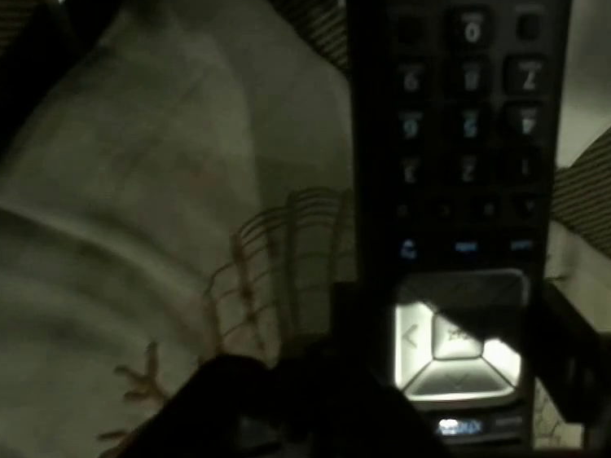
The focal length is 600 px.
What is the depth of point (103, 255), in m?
0.229
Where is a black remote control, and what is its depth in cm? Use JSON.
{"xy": [458, 13], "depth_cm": 13.0}
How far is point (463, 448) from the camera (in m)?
0.164
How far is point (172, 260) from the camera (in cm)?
23.9
